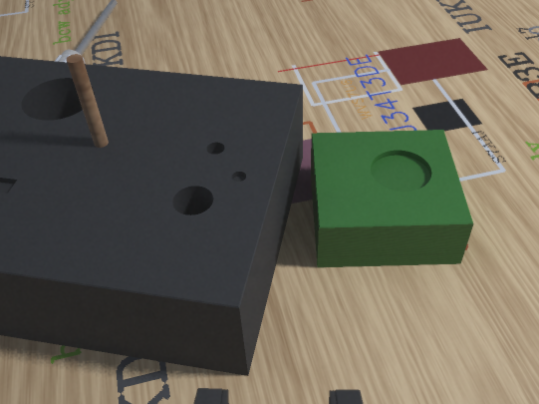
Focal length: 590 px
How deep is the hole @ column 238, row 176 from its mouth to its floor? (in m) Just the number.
0.003
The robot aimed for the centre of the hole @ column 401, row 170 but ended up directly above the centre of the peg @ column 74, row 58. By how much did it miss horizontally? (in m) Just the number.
0.153
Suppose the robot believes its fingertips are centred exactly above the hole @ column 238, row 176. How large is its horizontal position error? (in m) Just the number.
0.146
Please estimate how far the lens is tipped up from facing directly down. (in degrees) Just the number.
44
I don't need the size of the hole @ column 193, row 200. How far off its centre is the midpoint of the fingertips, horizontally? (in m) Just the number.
0.136
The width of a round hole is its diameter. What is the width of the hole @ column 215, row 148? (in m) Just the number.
0.009
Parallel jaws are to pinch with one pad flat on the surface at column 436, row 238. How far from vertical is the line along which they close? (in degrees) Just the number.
90
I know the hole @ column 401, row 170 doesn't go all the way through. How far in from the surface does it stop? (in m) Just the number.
0.004
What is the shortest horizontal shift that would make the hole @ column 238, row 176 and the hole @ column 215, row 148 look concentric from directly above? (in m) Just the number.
0.024
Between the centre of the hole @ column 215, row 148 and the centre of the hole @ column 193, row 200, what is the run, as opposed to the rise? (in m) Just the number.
0.037
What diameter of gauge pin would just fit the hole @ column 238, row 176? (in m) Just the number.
0.007
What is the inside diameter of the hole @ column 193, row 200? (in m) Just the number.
0.019
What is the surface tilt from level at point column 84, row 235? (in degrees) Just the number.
0
